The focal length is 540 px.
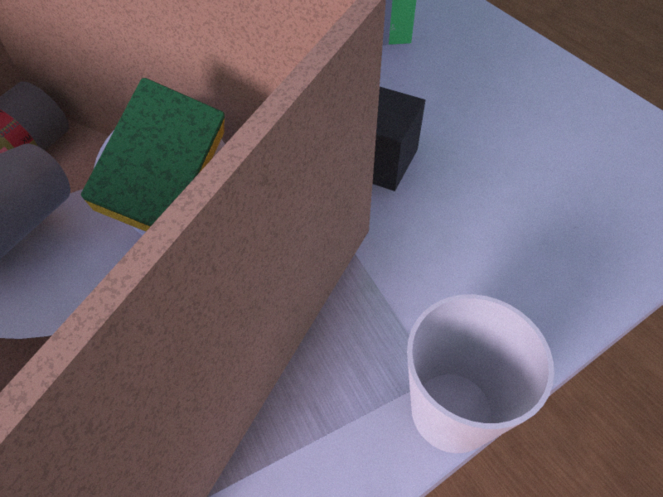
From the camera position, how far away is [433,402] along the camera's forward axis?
0.299 meters

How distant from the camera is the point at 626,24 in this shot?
5.624 feet

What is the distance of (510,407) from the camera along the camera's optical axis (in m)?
0.352

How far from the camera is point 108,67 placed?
18.48 inches

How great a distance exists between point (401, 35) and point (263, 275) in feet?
1.471

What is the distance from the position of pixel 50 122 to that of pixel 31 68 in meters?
0.064

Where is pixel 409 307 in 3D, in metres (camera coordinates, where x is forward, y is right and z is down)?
(0.441, 0.063, 0.048)

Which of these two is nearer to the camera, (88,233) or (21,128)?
(88,233)

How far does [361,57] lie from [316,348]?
0.714ft

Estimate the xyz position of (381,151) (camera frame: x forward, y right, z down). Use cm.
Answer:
(48.0, 4.4, -8.6)

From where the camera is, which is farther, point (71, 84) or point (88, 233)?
point (71, 84)

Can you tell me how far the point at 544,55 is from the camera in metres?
0.635

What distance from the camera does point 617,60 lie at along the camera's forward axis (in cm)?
160.5

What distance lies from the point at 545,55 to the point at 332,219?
41.2 cm

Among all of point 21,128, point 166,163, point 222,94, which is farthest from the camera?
point 21,128

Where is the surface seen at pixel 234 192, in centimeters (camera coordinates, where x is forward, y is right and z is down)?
(23.6, -4.2, -2.4)

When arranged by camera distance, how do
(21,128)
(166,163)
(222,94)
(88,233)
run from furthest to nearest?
(21,128), (88,233), (222,94), (166,163)

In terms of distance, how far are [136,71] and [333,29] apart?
235 millimetres

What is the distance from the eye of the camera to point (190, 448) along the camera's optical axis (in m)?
0.301

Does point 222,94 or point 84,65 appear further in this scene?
point 84,65

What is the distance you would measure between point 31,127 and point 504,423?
0.474 m

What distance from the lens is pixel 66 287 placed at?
15.65 inches

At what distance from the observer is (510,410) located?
1.145 feet
